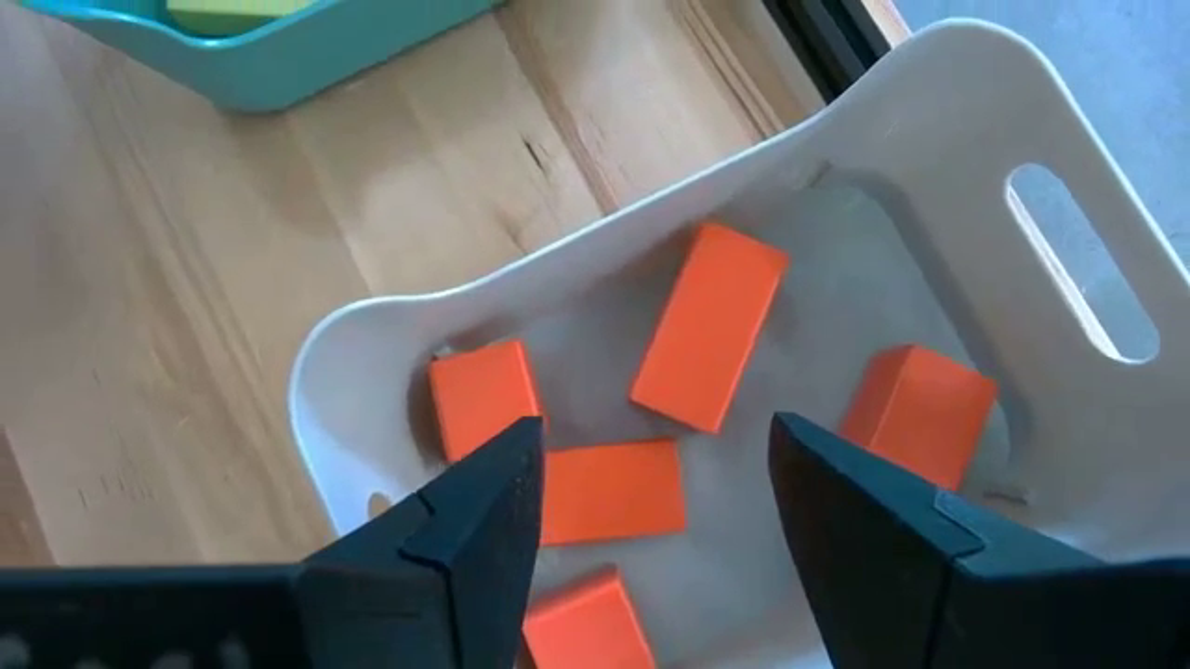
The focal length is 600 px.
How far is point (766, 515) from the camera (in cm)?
20.7
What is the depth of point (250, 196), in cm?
22.7
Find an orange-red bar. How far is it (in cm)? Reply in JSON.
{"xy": [720, 298], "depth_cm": 18.5}
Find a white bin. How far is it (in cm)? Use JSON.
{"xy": [882, 177], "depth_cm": 21.1}
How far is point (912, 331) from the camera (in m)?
0.215
